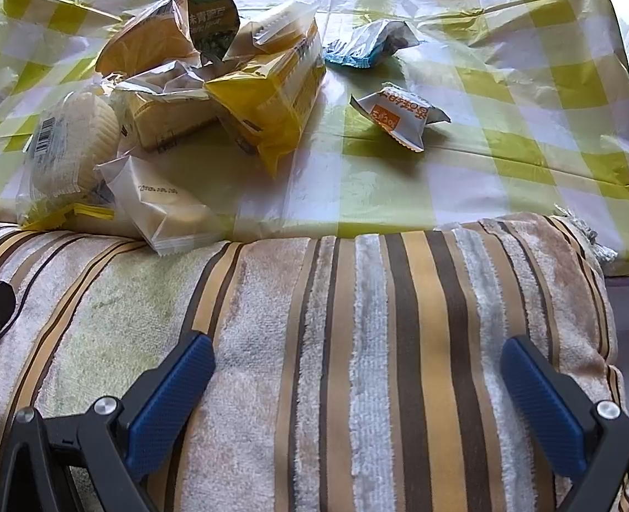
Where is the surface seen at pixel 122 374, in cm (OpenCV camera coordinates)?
(-6.7, 4.1, 9.9)

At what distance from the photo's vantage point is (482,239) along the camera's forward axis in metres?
0.136

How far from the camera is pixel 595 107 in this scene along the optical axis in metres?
0.234

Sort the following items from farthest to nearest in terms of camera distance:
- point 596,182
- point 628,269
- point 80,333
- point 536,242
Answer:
point 596,182
point 628,269
point 536,242
point 80,333

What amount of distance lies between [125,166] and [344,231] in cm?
12.6

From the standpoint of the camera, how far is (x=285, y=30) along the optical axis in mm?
170

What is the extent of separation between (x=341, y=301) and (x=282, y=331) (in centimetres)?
2.3

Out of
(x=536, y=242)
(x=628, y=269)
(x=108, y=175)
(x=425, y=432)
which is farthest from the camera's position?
(x=628, y=269)

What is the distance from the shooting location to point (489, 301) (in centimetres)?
11.2

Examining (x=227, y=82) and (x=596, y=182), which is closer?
(x=227, y=82)

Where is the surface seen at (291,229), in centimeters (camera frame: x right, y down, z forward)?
(-1.3, -1.4, 18.1)

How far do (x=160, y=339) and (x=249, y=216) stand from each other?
92 millimetres

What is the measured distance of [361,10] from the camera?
34.4 cm

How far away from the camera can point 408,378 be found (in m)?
0.097

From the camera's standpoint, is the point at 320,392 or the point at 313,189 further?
the point at 313,189

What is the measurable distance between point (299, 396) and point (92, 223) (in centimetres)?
15.5

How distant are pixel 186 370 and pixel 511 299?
4.52 inches

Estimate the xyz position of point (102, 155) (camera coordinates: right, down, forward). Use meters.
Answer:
(-0.128, -0.056, 0.167)

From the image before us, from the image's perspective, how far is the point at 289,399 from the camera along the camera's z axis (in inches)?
3.73

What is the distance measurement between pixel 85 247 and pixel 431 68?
0.329 meters

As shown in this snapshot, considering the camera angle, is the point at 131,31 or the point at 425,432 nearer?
the point at 425,432

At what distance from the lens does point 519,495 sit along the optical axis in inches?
2.70

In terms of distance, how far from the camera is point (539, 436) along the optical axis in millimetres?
69
